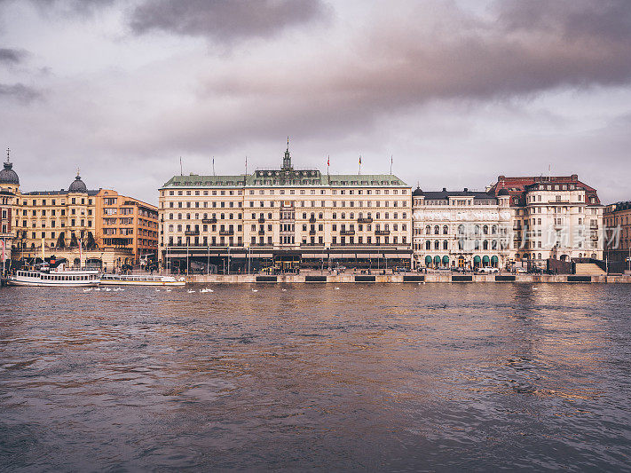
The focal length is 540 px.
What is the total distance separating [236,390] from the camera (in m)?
25.8

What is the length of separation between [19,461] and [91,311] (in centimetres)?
4624

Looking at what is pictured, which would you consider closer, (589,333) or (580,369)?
(580,369)

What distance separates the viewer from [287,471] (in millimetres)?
16871

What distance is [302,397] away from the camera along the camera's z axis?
24.8 metres

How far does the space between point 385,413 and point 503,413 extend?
4.93m

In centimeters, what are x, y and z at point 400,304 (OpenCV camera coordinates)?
(1063, 857, 6831)

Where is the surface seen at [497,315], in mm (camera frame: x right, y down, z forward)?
(19113, 8328, 57725)

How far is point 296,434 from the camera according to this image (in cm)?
1999

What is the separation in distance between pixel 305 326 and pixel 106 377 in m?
22.5

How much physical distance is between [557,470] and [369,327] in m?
30.2

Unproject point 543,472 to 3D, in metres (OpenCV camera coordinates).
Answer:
(7.10, 7.36, 17.13)

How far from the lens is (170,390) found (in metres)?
25.6

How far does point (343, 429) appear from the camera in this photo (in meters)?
20.6

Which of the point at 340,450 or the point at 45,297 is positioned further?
the point at 45,297

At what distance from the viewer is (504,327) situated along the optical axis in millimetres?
48846

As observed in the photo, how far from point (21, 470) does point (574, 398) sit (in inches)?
895

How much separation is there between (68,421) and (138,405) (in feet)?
10.0

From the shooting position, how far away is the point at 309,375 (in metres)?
28.8

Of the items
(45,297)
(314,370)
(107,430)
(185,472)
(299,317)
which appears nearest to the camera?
(185,472)

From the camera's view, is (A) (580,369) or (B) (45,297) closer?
(A) (580,369)

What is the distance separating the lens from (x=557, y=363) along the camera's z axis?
33092 mm

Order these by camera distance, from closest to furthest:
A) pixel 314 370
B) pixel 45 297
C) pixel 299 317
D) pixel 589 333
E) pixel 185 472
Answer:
pixel 185 472 → pixel 314 370 → pixel 589 333 → pixel 299 317 → pixel 45 297
